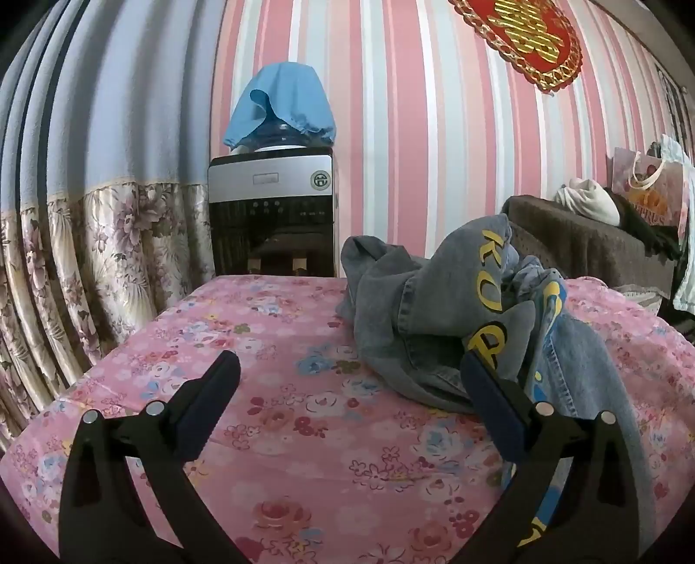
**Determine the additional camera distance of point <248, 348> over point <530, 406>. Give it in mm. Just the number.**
246

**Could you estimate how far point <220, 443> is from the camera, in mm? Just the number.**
169

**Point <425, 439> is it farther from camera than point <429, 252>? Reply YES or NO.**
NO

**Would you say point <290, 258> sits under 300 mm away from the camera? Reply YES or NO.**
NO

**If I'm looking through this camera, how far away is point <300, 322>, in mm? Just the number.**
379

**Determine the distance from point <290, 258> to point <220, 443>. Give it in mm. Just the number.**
619

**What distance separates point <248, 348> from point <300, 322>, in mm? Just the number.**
93

